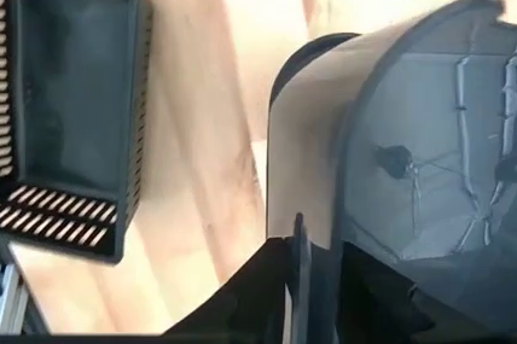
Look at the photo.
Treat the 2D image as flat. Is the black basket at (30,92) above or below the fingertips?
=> above
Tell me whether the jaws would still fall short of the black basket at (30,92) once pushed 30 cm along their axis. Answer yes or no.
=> no
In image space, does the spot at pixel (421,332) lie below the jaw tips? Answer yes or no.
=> yes
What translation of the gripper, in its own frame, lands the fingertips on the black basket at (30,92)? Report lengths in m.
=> left: 0.164, up: 0.024, forward: 0.154
